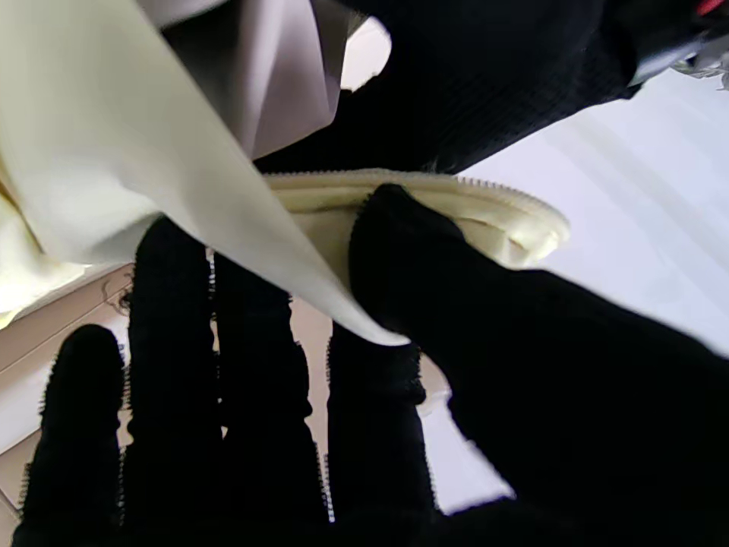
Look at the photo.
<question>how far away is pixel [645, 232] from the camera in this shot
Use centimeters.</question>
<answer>Approx. 56.0cm.</answer>
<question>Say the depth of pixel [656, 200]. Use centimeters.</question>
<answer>Approx. 58.0cm.</answer>
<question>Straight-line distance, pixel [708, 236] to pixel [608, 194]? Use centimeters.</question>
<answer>Approx. 12.9cm.</answer>
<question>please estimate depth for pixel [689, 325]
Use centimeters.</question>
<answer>Approx. 52.9cm.</answer>
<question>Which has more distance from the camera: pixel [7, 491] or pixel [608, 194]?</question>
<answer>Pixel [608, 194].</answer>
